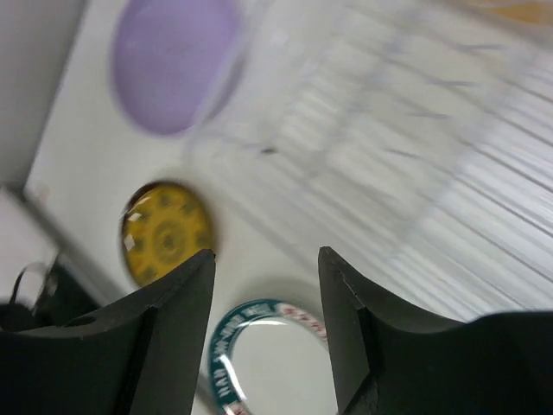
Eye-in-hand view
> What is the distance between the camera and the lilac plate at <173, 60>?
43.1 cm
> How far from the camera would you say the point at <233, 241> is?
40.6 cm
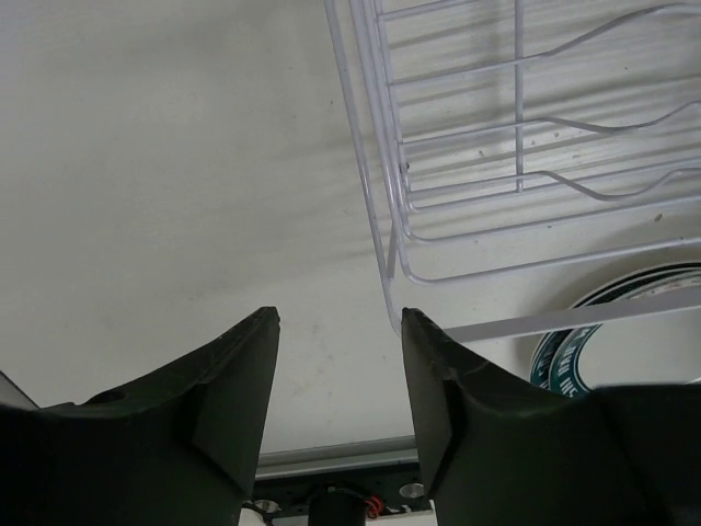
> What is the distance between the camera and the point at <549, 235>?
28.8 cm
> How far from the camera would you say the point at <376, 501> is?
48.6 cm
